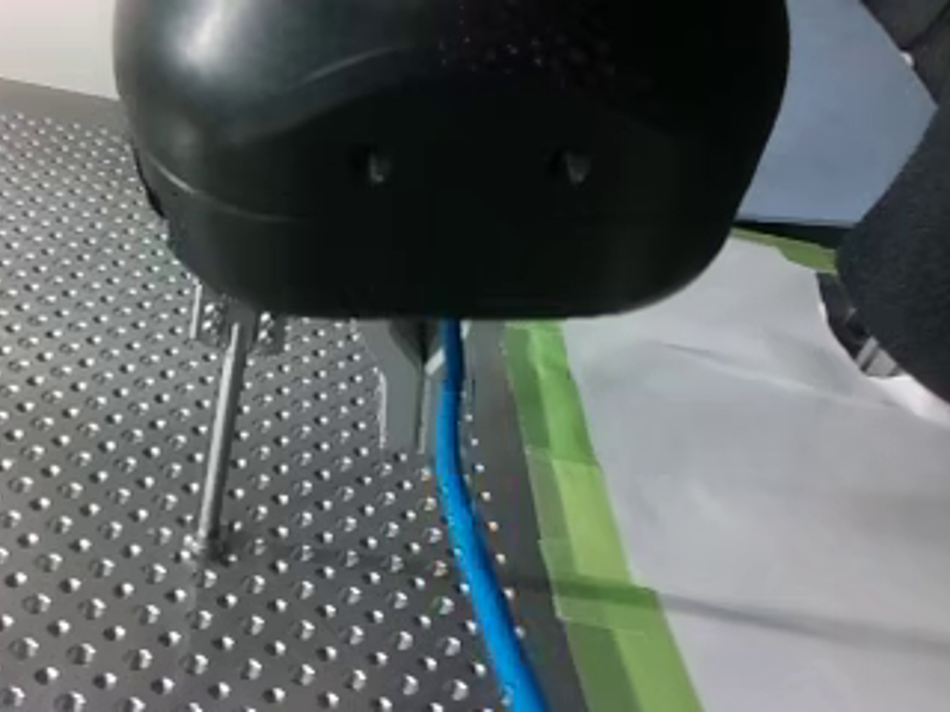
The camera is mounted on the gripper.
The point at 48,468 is 0.000 m above the table.
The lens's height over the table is 0.288 m.
